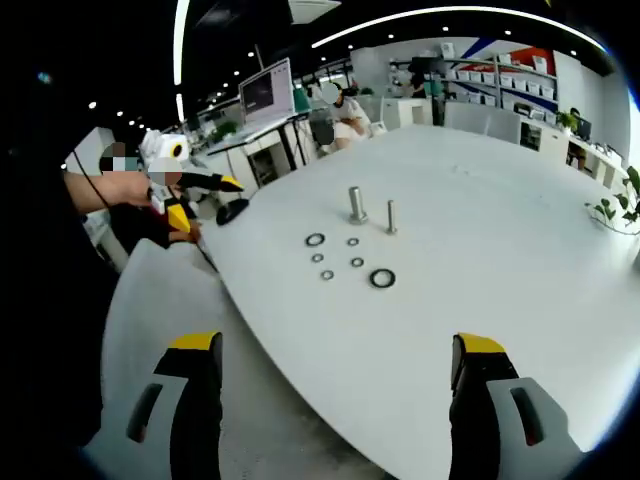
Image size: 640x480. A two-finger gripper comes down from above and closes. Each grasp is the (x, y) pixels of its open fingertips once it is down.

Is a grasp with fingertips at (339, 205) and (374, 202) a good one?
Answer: Yes

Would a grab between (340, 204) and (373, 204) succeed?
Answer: Yes

